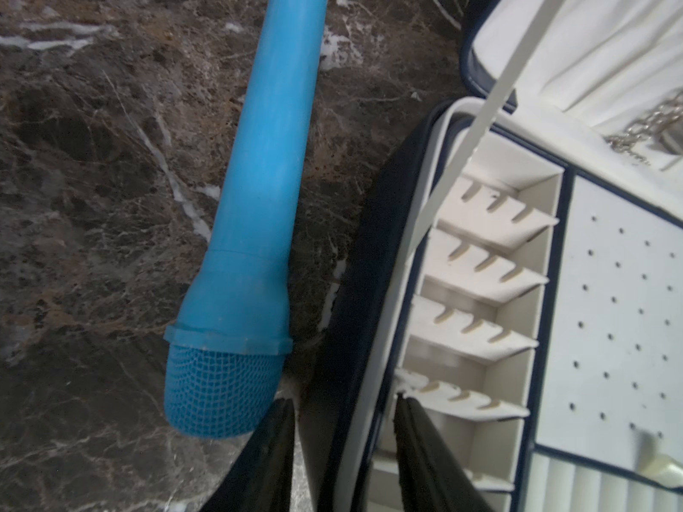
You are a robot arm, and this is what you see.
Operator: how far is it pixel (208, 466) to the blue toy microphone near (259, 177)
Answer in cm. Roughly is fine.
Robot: Approximately 13 cm
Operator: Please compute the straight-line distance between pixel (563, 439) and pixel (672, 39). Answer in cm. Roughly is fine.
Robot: Approximately 14 cm
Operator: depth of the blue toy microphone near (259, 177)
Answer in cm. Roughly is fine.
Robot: Approximately 12 cm
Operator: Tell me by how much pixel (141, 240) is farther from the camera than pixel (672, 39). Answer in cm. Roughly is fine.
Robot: Approximately 4 cm
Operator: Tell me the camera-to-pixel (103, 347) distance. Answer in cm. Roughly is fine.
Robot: Approximately 13 cm
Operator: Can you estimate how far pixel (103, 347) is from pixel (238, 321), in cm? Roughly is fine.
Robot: Approximately 8 cm
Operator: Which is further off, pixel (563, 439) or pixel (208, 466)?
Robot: Pixel (208, 466)
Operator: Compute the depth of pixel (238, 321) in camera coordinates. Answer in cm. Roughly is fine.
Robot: Approximately 11 cm
